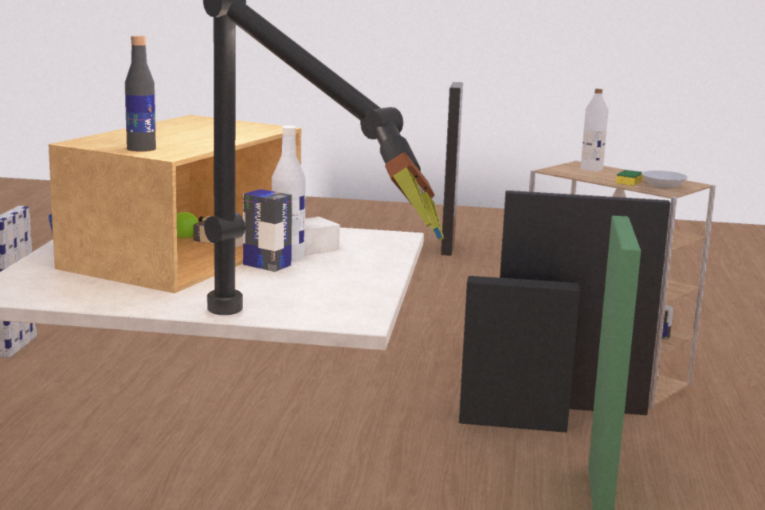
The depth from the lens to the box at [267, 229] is 2.39m.
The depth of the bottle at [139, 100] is 2.22m.
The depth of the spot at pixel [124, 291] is 2.24m.
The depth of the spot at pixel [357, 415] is 3.93m.
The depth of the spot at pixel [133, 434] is 3.72m.
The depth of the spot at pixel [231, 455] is 3.60m.
